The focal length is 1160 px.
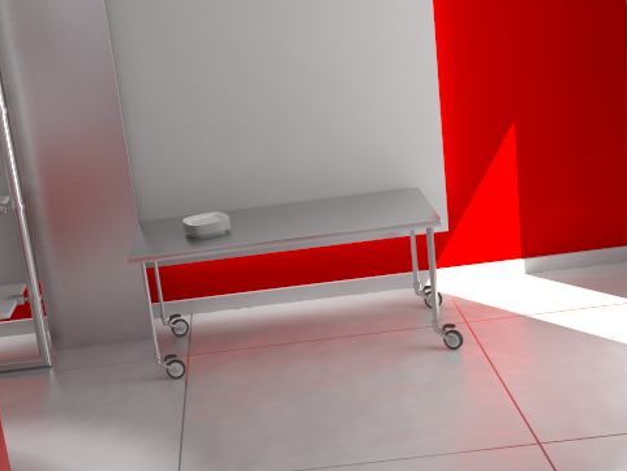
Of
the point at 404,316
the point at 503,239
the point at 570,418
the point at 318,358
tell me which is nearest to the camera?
the point at 570,418

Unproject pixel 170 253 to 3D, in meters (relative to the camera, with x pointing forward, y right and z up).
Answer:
(5.67, -0.71, -0.09)

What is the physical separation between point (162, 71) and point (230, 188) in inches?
29.0

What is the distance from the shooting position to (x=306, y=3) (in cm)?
616

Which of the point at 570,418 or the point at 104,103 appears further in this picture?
the point at 104,103

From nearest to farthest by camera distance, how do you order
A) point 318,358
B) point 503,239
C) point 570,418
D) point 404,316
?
1. point 570,418
2. point 318,358
3. point 404,316
4. point 503,239

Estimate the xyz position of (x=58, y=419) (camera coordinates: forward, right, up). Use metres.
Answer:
(5.52, -1.25, -0.90)

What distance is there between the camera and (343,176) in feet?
21.1

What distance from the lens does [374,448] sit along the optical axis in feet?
16.1

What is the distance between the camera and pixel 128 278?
21.0 feet

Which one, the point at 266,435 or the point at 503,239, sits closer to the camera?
the point at 266,435

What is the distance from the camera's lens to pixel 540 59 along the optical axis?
6638 mm

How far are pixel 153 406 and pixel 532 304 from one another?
219cm

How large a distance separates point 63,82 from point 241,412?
2.05 metres

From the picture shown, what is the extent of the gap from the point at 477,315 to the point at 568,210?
3.20 feet

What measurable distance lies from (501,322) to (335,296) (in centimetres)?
111

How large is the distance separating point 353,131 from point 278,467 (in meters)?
2.21

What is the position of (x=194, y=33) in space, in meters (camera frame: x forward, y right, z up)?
(6.16, -0.63, 1.07)

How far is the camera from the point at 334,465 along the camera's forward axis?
480 centimetres

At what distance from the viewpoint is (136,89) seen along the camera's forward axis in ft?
20.4

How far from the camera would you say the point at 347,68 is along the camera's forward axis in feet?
20.6

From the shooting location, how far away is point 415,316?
6.43 m

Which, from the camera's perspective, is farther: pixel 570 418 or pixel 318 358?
pixel 318 358
